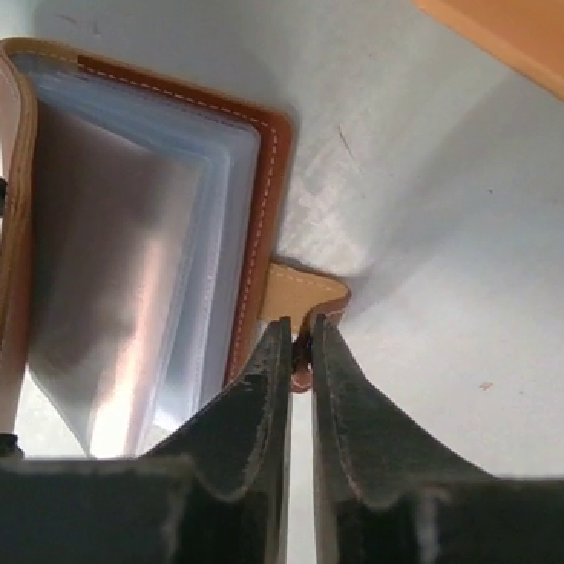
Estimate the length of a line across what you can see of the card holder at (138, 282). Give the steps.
Actual size ≈ 9.9 cm
Edges: (156, 429), (178, 81)
Size in pixels = √((178 - 156)² + (429 - 81)²) = 349 px
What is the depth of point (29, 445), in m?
0.260
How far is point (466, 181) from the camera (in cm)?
15.3
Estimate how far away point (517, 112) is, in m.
0.141
